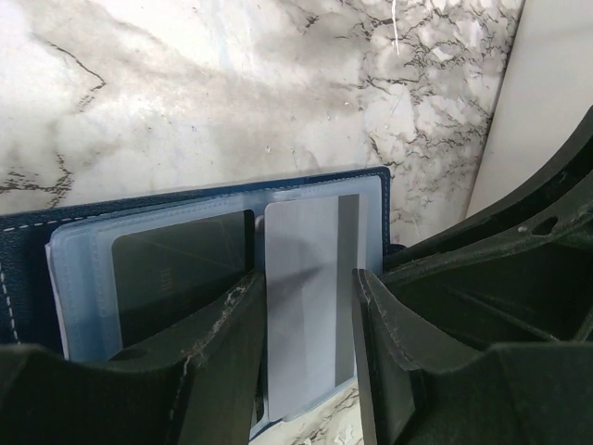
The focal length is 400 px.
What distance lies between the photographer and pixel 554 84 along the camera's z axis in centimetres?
24.8

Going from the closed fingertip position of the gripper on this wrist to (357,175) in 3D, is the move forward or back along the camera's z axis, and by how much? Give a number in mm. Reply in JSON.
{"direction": "forward", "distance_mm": 34}

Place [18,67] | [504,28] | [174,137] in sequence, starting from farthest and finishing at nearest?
1. [504,28]
2. [174,137]
3. [18,67]

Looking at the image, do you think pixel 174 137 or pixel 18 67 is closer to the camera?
pixel 18 67

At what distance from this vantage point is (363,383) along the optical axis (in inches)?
4.22

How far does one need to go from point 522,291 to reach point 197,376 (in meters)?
0.125

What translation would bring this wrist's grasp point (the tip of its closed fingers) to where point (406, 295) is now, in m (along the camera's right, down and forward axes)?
(0.041, 0.010, 0.016)

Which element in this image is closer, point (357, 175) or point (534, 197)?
point (534, 197)

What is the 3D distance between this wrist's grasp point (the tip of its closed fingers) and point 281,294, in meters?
0.014

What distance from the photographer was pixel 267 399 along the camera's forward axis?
0.539 feet

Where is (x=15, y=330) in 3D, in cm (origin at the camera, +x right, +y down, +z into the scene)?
(-6.9, 2.7, 10.4)

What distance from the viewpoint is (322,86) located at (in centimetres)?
16.5

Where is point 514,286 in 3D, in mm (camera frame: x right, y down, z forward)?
(81, 24, 143)

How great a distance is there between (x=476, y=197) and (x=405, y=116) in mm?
96

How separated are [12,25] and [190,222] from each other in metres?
0.062

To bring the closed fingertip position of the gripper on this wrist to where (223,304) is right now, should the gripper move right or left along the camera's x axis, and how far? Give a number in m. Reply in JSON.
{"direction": "left", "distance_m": 0.024}

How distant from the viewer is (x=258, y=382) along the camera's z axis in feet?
0.528

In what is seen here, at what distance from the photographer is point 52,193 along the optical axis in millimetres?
109

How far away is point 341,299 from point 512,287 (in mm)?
70

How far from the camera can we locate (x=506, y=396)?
0.105ft

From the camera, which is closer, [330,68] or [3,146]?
[3,146]

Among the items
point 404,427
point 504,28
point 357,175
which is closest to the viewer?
point 404,427

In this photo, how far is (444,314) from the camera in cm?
16.0

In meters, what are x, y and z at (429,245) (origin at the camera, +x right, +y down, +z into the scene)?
(0.060, 0.010, 0.176)

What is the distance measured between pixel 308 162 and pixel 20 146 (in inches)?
3.77

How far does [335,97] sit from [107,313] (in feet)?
0.391

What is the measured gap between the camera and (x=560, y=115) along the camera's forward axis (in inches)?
9.41
